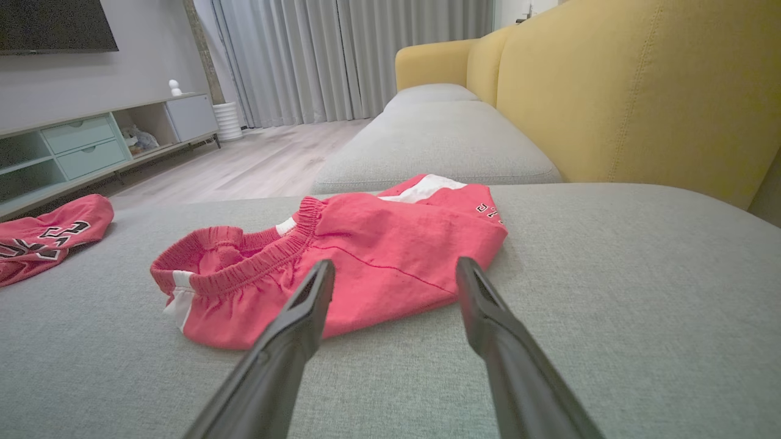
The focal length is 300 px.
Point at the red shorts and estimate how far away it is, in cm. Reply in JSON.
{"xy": [367, 255], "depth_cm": 24.1}
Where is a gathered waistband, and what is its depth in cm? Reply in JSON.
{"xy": [256, 262], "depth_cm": 22.1}
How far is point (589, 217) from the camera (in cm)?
32.9
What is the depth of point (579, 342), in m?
0.194
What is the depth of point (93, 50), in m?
1.944
